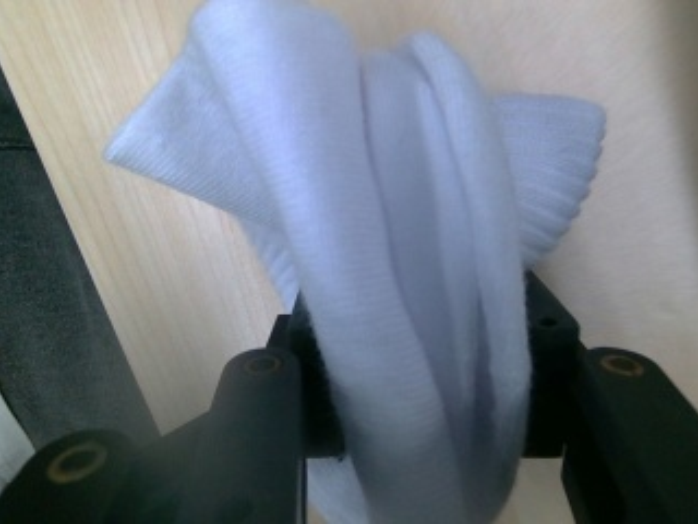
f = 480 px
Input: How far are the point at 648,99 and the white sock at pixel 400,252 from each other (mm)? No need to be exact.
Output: 78 millimeters.
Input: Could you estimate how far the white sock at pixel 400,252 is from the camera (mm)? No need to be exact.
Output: 84 millimeters.
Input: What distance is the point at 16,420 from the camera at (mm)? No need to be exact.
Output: 272 millimeters.
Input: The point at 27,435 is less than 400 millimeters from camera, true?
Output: Yes.
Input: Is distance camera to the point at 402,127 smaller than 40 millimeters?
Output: No.
